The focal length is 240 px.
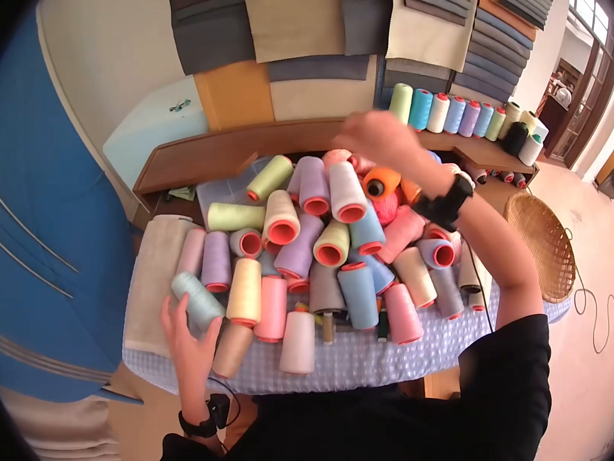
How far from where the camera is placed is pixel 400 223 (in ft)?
1.241

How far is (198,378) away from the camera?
250 millimetres

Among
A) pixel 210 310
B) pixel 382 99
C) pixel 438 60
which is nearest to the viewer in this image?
pixel 210 310

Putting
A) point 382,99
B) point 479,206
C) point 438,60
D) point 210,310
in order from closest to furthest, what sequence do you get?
point 479,206 < point 210,310 < point 438,60 < point 382,99

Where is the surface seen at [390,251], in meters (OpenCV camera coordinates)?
(0.146, 0.036, 0.392)

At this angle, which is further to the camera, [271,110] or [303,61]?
[271,110]

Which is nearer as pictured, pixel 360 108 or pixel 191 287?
pixel 191 287

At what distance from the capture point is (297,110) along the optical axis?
0.576 m

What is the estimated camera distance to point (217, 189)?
1.730 ft

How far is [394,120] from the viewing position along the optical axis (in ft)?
0.823

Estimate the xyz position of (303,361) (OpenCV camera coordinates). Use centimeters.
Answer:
(-0.7, 20.8, 33.4)

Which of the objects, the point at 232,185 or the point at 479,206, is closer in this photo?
the point at 479,206

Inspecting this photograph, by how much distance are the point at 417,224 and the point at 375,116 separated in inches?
8.29

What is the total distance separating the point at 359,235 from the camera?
0.367 metres

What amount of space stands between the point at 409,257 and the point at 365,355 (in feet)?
0.632

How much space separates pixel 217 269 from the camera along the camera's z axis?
1.251ft

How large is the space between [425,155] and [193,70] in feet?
1.846

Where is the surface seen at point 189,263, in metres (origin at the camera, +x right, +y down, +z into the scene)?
(-0.218, 0.061, 0.398)

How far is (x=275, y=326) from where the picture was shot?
363 millimetres

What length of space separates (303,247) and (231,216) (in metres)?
0.148

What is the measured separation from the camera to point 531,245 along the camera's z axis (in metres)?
0.429

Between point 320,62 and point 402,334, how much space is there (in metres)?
0.582

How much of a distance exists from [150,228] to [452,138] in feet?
2.570
